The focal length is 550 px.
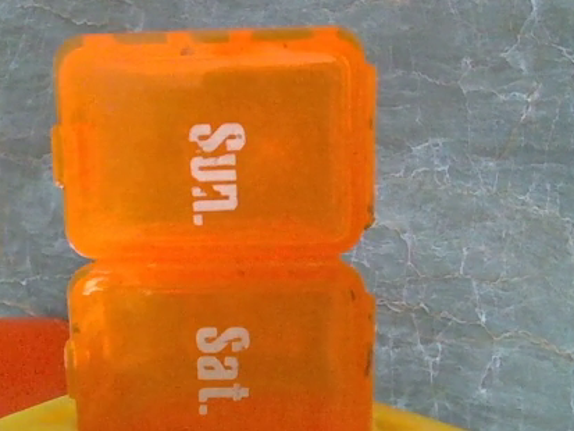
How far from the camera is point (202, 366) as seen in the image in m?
0.070

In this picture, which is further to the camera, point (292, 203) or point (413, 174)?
point (413, 174)

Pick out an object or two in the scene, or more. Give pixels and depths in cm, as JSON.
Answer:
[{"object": "containers", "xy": [217, 292], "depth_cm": 6.8}, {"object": "grey bench", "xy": [509, 98], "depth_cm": 26.6}]

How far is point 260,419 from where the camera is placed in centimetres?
7.1

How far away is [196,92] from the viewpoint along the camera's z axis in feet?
0.216

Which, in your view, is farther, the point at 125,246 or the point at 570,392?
the point at 570,392

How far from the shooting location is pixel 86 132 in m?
0.066

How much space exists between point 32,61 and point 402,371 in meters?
0.294

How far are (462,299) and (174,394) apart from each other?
20.5cm

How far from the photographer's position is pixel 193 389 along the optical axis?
7.0 centimetres

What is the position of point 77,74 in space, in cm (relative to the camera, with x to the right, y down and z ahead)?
(-2.6, -1.8, 6.5)

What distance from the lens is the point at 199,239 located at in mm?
69

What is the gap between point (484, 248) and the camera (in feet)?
0.836

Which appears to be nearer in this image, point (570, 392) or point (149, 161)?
point (149, 161)

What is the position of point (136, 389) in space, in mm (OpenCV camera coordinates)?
(-20, 23, 70)

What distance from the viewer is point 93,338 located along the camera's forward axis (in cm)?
6.9
